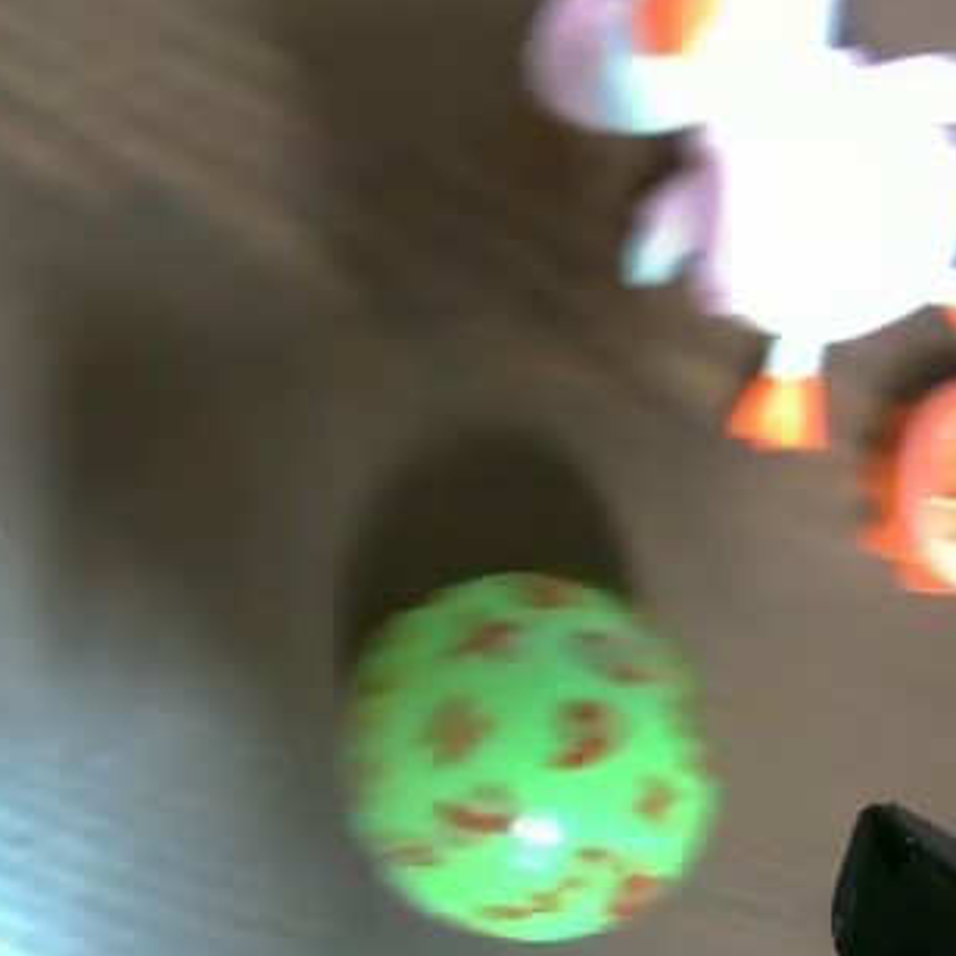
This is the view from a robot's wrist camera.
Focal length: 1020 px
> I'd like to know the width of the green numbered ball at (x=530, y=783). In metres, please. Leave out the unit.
0.061
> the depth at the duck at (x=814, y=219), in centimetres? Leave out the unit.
20.3
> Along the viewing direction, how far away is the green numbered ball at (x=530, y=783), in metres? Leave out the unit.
0.159
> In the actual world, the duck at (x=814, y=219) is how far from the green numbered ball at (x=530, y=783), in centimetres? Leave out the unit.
12.9
